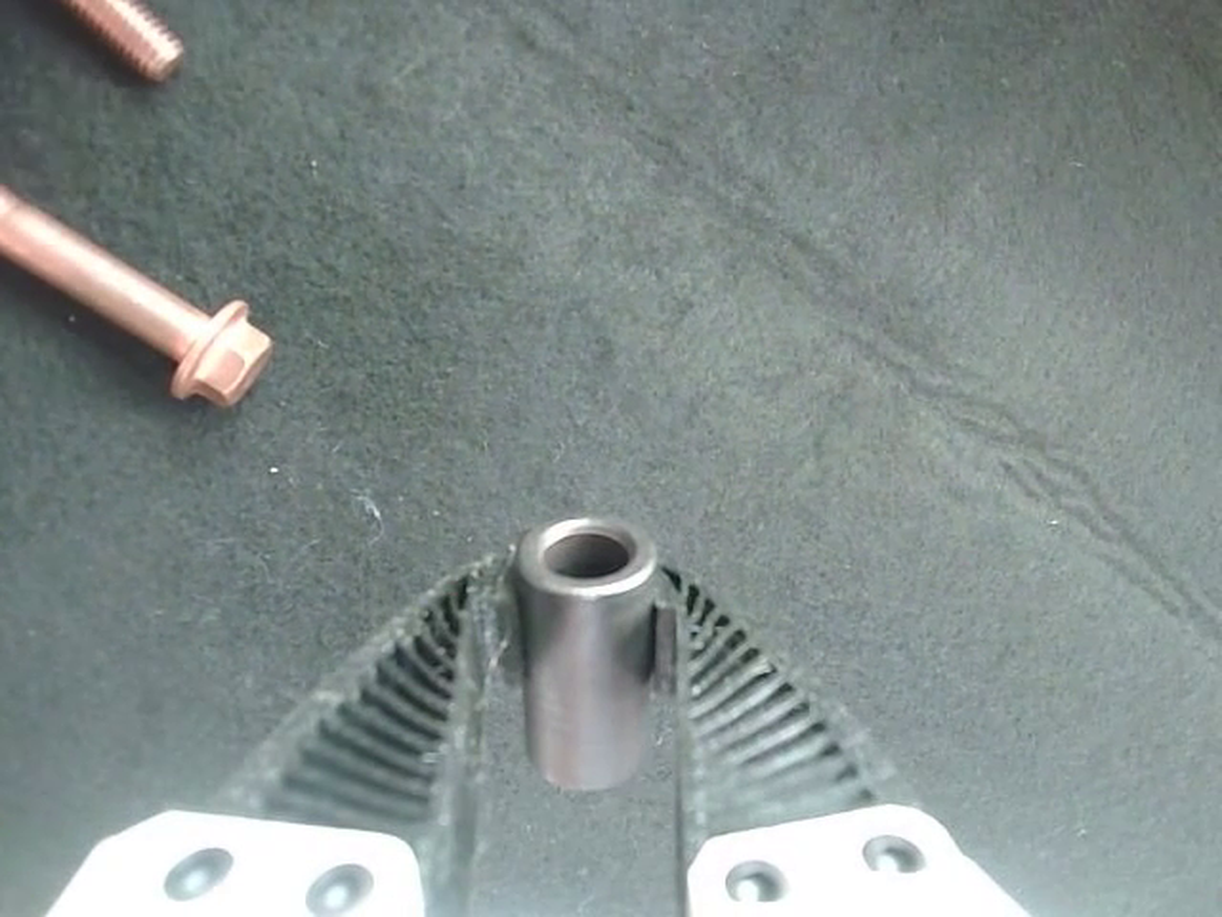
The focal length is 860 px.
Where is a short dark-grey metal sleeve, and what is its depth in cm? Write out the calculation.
Position in the image: (587, 671)
Edges: (594, 520), (594, 789)
Size in pixels = 789 - 520 = 269 px
Real size ~ 4.1 cm
Depth = focal length * real size / size in pixels = 860 * 4.1 / 269 = 13.1 cm
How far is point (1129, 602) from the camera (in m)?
0.27
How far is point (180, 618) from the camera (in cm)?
16.8
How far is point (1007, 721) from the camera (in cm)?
25.3
